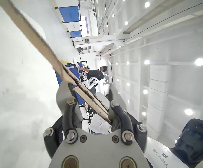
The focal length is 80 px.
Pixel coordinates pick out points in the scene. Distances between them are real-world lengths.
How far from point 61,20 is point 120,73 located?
7.870m

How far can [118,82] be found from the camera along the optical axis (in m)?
10.191

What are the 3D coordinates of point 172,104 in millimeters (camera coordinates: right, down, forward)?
(6201, 1545, 5997)

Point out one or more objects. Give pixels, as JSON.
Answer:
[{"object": "carton", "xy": [47, 50]}]

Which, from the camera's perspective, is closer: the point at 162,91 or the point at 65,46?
the point at 65,46

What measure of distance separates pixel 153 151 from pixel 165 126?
357.30 inches

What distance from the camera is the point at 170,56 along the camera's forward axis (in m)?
5.544

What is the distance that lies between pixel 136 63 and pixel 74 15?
6496mm

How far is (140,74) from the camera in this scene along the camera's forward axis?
292.32 inches

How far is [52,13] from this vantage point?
281.4 centimetres

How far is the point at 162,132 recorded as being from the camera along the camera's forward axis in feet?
21.705

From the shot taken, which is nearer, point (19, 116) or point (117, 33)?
point (19, 116)

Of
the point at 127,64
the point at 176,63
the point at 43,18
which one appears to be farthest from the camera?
the point at 127,64

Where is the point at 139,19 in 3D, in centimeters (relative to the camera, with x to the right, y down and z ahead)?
(290.4, -478.3, 513.2)

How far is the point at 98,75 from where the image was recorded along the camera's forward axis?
2673mm

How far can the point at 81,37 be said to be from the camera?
634.9cm

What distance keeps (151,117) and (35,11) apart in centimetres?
1031.9

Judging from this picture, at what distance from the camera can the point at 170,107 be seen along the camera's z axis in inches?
240.38
